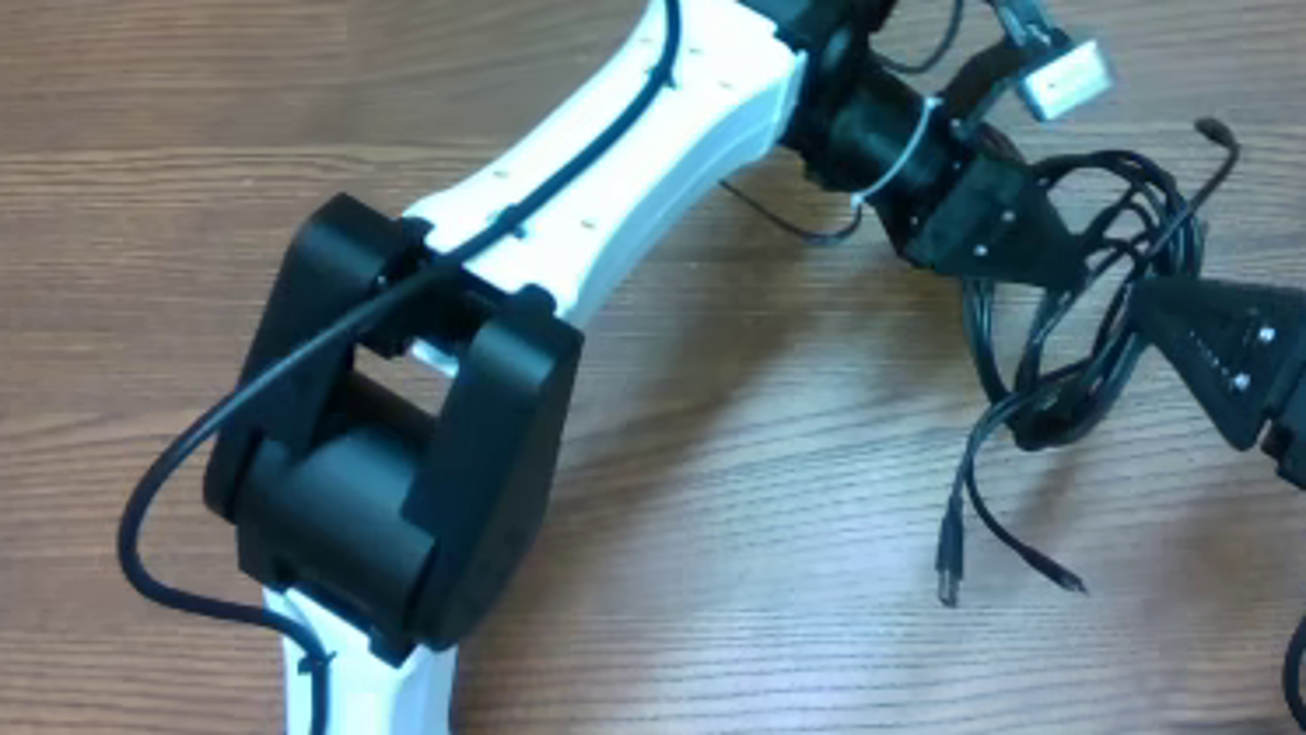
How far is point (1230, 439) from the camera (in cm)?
63.0
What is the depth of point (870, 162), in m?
0.717
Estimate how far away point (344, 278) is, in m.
0.475
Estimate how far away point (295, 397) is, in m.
0.487
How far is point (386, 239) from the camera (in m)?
0.483
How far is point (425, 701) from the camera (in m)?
0.616
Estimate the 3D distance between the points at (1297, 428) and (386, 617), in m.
0.355
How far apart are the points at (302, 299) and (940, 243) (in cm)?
31.0
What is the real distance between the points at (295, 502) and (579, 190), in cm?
13.0
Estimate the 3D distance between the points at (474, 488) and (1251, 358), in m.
0.370
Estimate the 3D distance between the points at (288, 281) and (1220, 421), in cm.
36.3
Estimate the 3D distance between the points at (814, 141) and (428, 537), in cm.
28.9
